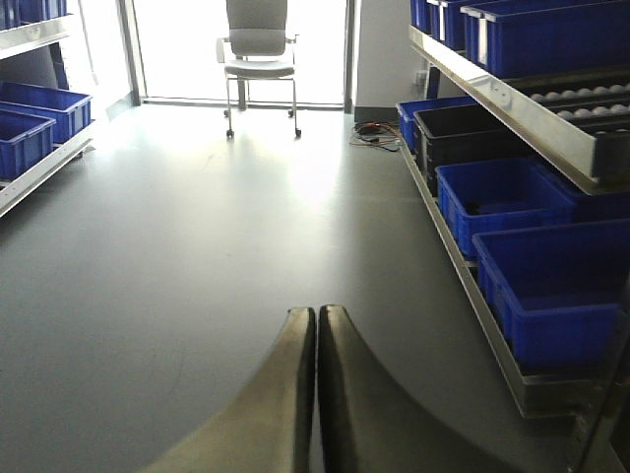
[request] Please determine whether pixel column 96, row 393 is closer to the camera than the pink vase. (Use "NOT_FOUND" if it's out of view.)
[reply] NOT_FOUND
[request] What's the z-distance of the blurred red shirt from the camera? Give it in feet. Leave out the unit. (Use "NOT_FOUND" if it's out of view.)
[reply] NOT_FOUND
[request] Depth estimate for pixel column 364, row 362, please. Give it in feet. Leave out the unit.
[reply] 0.3
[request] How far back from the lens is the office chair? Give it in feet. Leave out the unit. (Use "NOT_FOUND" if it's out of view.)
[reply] 11.3
